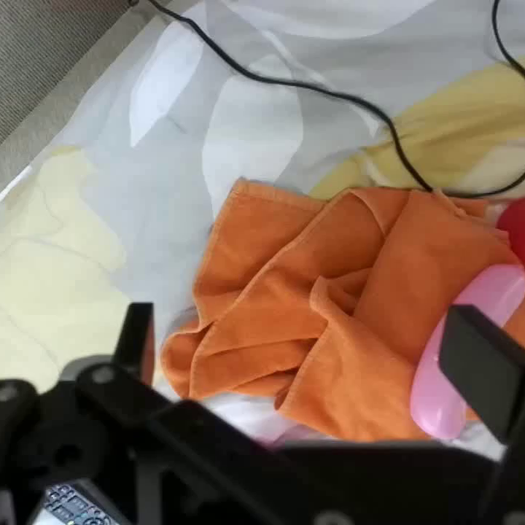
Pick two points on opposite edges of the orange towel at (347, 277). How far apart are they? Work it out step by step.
Actual size ≈ 27.8 cm
Edge pixels: (309, 426), (371, 188)
Size in pixels = √((371 − 309)² + (426 − 188)²) = 246 px
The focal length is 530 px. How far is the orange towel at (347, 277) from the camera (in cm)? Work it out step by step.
Distance = focal length × actual size / size in pixels = 530 × 27.8 / 246 = 59.9 cm
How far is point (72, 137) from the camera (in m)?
0.521
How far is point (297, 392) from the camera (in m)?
0.602
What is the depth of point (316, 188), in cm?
53.4
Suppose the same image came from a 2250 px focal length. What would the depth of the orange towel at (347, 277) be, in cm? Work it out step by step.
Distance = focal length × actual size / size in pixels = 2250 × 27.8 / 246 = 254.3 cm
